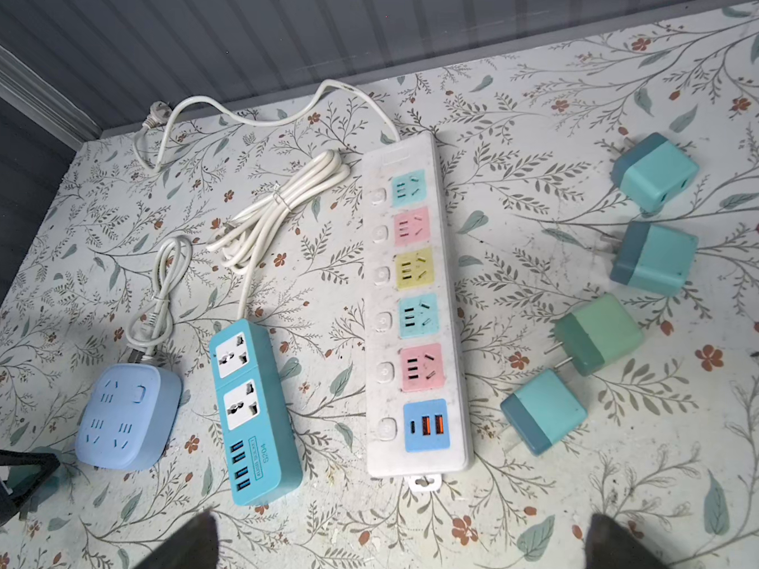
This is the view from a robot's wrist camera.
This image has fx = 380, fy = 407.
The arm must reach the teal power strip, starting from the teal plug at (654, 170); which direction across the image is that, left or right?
Left
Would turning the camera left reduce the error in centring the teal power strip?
Yes
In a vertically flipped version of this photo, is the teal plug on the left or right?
Right
